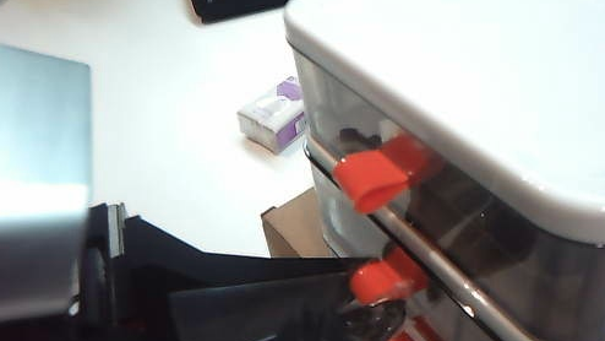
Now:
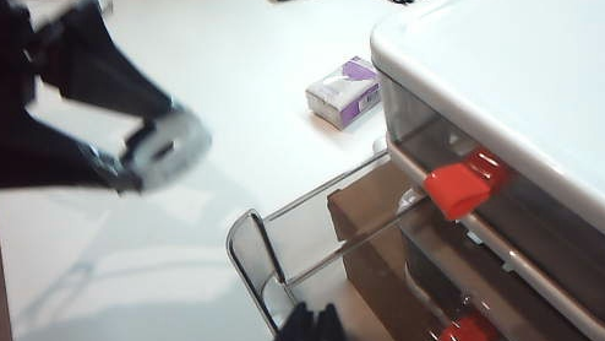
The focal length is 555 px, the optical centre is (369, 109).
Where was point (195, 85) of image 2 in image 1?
[112, 112]
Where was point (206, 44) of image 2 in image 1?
[124, 69]
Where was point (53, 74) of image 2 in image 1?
out of view
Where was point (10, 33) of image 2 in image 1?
out of view
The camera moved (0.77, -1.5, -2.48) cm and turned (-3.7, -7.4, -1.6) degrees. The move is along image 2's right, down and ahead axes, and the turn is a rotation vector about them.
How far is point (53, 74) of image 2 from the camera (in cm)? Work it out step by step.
In image 1: out of view, so can't triangulate
Depth: about 29.5 cm
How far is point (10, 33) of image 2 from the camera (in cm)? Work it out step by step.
In image 1: out of view, so can't triangulate
Depth: about 27.5 cm
